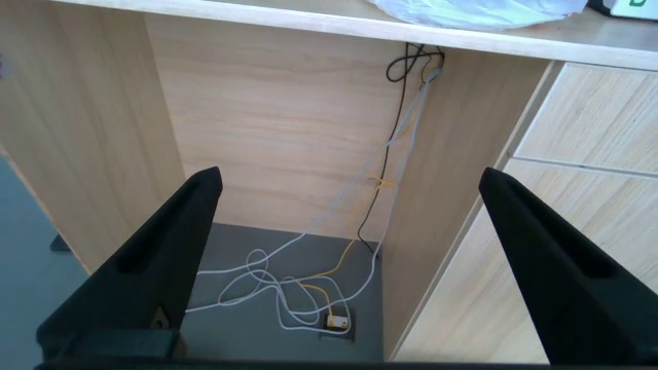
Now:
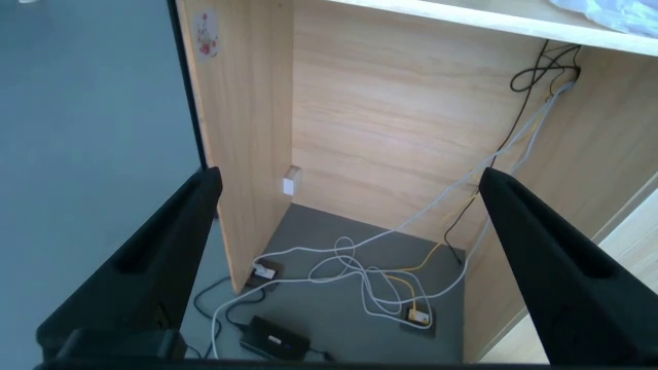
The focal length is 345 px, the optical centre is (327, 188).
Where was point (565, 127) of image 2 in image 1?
[437, 115]
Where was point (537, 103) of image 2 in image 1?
[413, 91]
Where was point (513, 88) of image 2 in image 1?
[390, 79]
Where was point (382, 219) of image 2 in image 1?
[292, 224]
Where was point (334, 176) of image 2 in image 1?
[234, 187]
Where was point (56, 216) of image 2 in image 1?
out of view
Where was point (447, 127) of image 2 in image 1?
[335, 125]
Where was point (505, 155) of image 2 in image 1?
[396, 145]
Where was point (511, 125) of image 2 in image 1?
[396, 116]
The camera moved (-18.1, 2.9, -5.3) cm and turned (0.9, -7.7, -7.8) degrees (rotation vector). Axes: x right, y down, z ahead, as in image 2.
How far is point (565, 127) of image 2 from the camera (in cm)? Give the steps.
Match in image 1: (437, 115)
Lens distortion: small
With the camera's turn undone = (437, 115) rotated by (-0.9, 7.7, 7.8) degrees = (499, 136)
Parallax in x = 499 - 565 = -66 px
Pixels from centre = 499 - 327 = 172 px
Depth = (focal length * move right - pixels from centre * move ahead) / parallax = (345 * (-18.1) - 172 * (-5.3)) / (-66) = (-6244.5 - (-911.6)) / (-66) = -5332.9 / (-66) = 80.8 cm
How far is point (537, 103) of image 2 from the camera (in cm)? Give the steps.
Match in image 1: (413, 91)
Lens distortion: small
With the camera's turn undone = (413, 91) rotated by (-0.9, 7.7, 7.8) degrees = (476, 109)
Parallax in x = 476 - 537 = -61 px
Pixels from centre = 476 - 327 = 149 px
Depth = (focal length * move right - pixels from centre * move ahead) / parallax = (345 * (-18.1) - 149 * (-5.3)) / (-61) = (-6244.5 - (-789.7)) / (-61) = -5454.8 / (-61) = 89.4 cm
